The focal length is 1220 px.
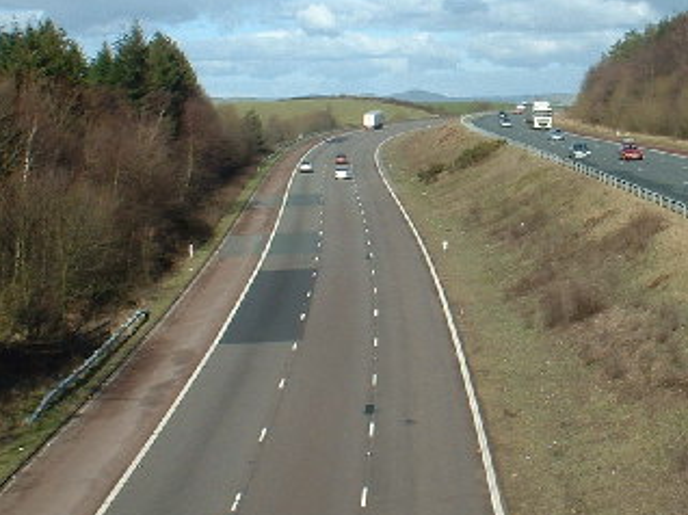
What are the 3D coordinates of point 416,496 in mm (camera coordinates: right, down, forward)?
(1613, 5243, 27183)

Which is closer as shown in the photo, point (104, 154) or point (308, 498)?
point (308, 498)

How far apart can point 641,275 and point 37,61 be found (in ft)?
125

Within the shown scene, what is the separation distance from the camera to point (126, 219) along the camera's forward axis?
61.0 meters

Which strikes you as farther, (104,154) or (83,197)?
(104,154)

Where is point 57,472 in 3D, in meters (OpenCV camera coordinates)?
(-6.92, 5.22, 31.16)

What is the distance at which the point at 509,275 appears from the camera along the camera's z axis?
55.2m

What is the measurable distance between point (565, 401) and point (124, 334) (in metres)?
19.9

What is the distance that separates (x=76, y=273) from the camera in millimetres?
51136

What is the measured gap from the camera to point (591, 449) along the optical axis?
96.6 ft

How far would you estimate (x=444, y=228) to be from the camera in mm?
74997

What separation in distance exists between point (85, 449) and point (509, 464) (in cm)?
1140

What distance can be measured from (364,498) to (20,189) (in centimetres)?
2770

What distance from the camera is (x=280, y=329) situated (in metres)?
47.9

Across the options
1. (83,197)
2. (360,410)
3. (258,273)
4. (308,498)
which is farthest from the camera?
(258,273)

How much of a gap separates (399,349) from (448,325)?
4.19 metres

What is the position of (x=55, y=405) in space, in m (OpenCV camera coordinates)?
(-8.52, 4.37, 37.94)

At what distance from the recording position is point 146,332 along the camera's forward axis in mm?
49094

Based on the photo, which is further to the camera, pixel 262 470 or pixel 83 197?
pixel 83 197

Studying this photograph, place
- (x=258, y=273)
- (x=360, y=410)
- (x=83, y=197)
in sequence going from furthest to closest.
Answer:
(x=258, y=273) > (x=83, y=197) > (x=360, y=410)

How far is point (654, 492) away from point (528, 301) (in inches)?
901

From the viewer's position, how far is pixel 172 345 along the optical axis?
46.5 m

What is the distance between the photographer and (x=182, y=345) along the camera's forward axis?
46.4 metres
